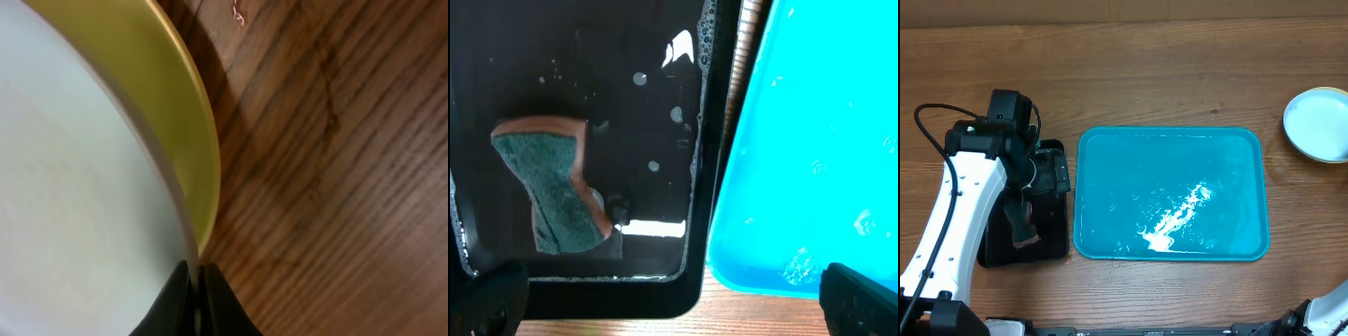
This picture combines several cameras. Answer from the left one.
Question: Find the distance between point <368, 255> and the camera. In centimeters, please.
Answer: It's 14.5 cm away.

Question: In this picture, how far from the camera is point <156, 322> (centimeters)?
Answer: 5.8 cm or so.

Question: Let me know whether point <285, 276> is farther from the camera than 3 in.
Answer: yes

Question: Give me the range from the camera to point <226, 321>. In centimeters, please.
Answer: Roughly 5.9 cm.

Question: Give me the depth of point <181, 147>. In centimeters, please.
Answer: It's about 13.0 cm away.

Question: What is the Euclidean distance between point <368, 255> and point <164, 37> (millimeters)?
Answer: About 130 mm, straight-line.

